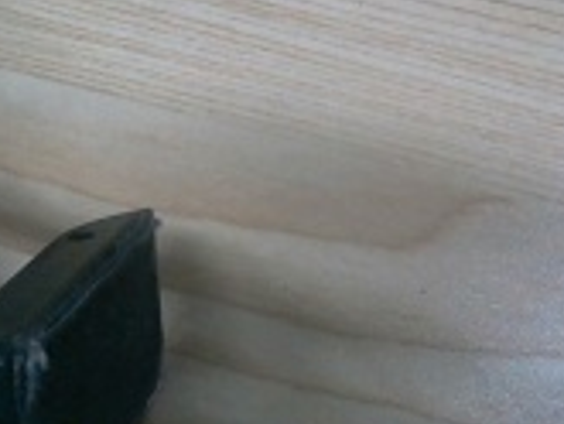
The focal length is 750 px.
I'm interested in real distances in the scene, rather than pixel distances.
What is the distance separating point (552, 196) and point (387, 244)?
2.7cm

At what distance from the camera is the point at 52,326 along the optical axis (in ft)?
0.223

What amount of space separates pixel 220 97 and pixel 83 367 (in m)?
0.066

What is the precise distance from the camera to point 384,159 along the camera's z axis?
0.392ft

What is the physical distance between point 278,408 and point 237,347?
11 mm

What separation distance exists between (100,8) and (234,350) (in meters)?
0.072

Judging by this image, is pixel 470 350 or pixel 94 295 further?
pixel 470 350

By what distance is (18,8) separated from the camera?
5.64 inches

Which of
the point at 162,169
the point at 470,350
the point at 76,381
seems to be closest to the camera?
the point at 76,381

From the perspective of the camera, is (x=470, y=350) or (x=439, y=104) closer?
(x=470, y=350)

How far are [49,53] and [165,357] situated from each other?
63mm

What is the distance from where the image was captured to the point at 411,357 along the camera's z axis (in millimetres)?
103

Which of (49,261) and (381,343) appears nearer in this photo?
(49,261)

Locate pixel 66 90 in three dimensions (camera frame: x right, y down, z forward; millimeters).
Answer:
(-37, -21, 132)

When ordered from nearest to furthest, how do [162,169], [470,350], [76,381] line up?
[76,381] < [470,350] < [162,169]

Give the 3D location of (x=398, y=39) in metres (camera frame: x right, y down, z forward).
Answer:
(0.021, -0.031, 0.132)

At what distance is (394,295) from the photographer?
10.7 centimetres

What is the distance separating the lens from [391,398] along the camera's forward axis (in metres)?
0.100

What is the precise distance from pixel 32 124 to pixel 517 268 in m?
0.083

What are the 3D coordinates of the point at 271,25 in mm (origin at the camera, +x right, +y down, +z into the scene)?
(-1, -34, 136)

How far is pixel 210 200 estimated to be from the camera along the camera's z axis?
0.119 metres

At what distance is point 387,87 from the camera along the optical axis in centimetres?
12.7

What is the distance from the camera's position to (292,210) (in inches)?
4.58
